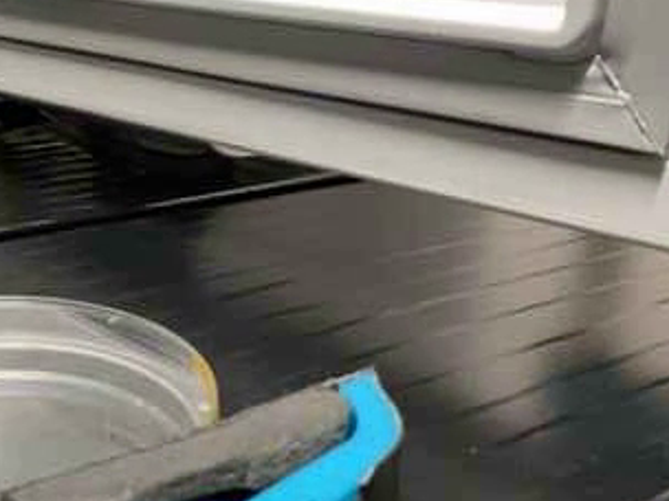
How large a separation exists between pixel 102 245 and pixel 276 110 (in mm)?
81

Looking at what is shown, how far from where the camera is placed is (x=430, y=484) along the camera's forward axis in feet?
0.64

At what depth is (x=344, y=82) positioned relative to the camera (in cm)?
25.5

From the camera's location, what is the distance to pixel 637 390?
244mm

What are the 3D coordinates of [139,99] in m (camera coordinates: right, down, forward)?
(-0.061, -0.047, 0.308)

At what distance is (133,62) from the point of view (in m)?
0.31

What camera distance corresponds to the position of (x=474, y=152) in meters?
0.24

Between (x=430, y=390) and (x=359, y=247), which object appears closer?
(x=430, y=390)

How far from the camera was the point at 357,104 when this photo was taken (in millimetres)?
257

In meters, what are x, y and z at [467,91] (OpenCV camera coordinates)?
(0.030, -0.036, 0.234)

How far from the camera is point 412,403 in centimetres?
22.8

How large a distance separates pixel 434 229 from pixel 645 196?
0.449 feet

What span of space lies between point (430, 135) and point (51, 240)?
5.46 inches

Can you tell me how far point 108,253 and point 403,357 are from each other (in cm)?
10.8

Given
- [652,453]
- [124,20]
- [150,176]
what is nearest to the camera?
[652,453]

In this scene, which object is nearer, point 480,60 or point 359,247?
point 480,60

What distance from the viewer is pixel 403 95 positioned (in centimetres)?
24.5

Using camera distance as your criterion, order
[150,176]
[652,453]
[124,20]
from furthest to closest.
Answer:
[150,176] → [124,20] → [652,453]

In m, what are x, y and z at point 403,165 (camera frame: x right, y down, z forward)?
(0.017, -0.021, 0.252)

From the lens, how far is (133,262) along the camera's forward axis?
0.993 feet

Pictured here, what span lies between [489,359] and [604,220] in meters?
0.05

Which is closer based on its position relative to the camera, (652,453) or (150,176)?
(652,453)

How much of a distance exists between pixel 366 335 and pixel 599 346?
0.06 metres
